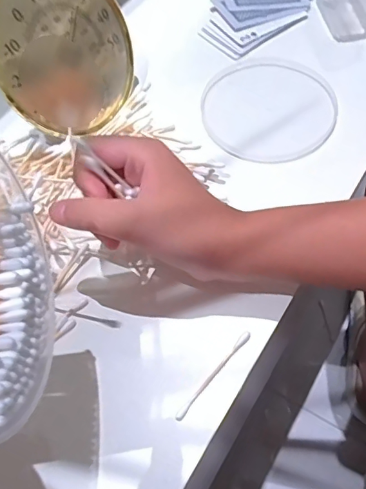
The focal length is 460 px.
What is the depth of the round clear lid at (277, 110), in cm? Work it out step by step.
Opposite edges: (200, 110), (337, 110)
True span: about 12.1 cm
Apparent span = 337 - 200 = 137 px
Depth = focal length * true span / apparent span = 460 * 12.1 / 137 = 40.6 cm
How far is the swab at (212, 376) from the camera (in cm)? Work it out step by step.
Opposite edges: (249, 332), (176, 421)
True span: about 7.4 cm
Apparent span = sqrt((249 - 176)^2 + (421 - 332)^2) = 115 px
Depth = focal length * true span / apparent span = 460 * 7.4 / 115 = 29.6 cm
